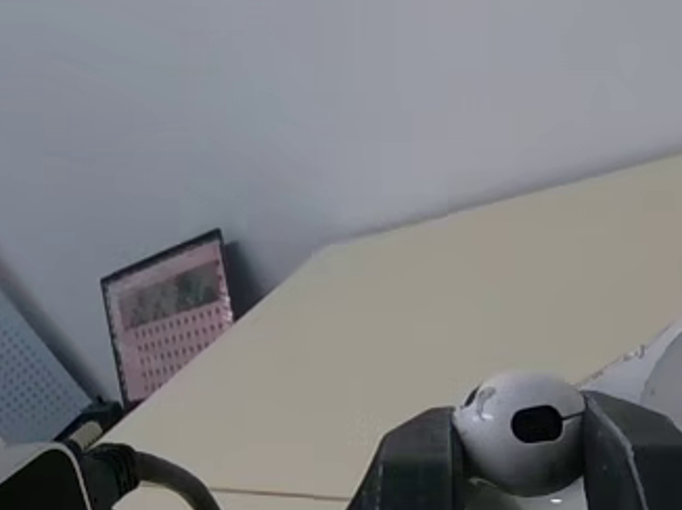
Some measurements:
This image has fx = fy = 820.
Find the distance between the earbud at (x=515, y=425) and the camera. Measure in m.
Around 0.094 meters.
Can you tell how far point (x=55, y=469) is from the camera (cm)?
Somewhere near 12.6 centimeters.
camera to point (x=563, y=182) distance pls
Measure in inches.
Looks like 28.0 inches.
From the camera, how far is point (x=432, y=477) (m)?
Approximately 0.077 meters.
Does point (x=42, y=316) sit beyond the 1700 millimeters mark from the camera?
no
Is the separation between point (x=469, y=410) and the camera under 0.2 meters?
yes
